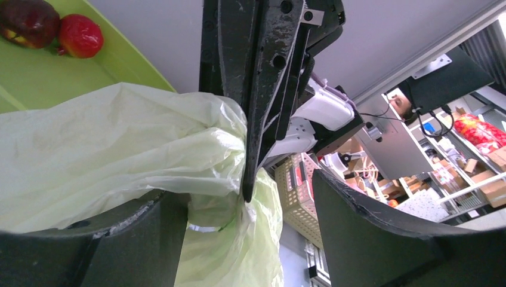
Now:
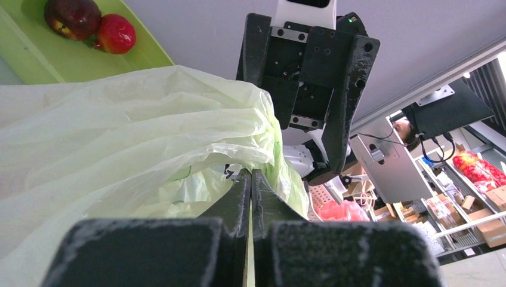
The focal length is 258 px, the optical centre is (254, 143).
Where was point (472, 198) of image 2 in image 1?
[474, 161]
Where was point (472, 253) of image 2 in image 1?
[476, 214]
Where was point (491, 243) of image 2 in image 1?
[495, 203]
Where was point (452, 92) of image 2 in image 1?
[449, 61]
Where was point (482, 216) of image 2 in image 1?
[485, 177]
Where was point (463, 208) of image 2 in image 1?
[466, 172]
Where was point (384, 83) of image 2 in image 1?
[376, 59]
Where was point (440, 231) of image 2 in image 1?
[443, 196]
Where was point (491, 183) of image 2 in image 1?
[493, 144]
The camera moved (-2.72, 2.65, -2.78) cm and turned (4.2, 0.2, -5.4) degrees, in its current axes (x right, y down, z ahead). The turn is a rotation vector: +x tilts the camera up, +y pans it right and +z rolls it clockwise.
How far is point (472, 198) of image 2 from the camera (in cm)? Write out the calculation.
Same point in image 1: (474, 161)
Lens distortion: small
With the camera's turn undone = (474, 161) rotated by (-4.2, -0.2, 5.4) degrees = (471, 201)
Disparity in y = 201 - 198 = 3 px, too small to triangulate
Estimated depth ≈ 336.4 cm
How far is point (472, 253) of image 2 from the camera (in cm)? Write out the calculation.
Same point in image 1: (476, 214)
Lens distortion: small
With the camera's turn undone = (476, 214) rotated by (-4.2, -0.2, 5.4) degrees = (472, 256)
Disparity in y = 256 - 253 = 3 px, too small to triangulate
Estimated depth ≈ 313.9 cm
